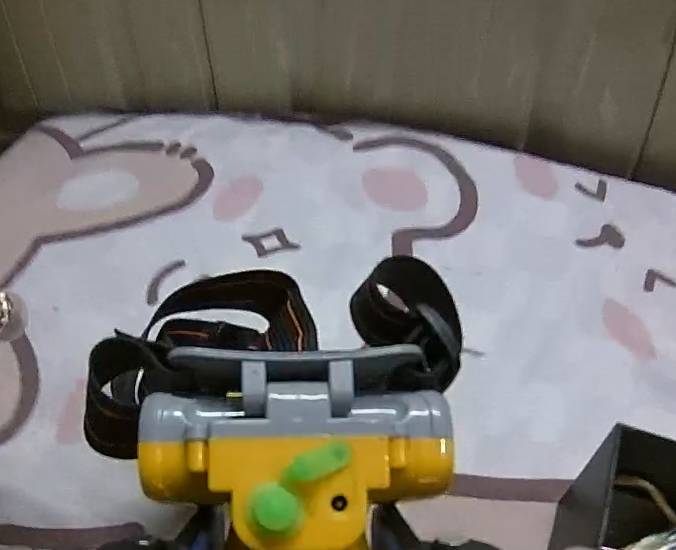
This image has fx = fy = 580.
depth of point (394, 155)
Roughly is fine.
=> Approximately 0.41 m
camera to point (318, 199) distance pls
Roughly is fine.
=> Approximately 0.38 m
Tell me how far into the scene the green crank handle sits, measured from the camera. Roughly is fine.
=> Approximately 0.10 m
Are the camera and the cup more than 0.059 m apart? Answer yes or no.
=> Cup not visible
